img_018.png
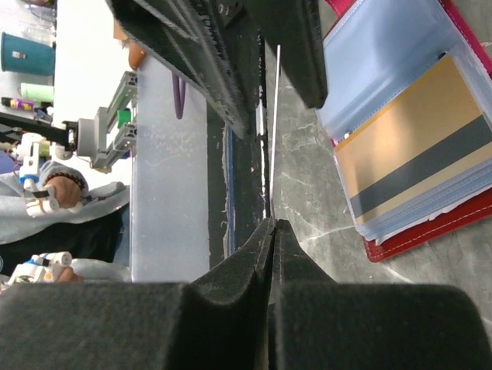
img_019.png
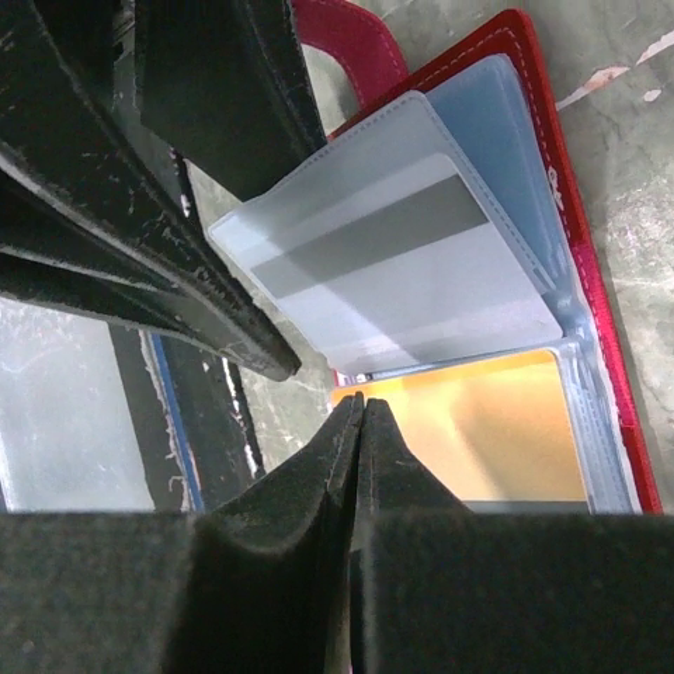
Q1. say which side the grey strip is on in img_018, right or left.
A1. right

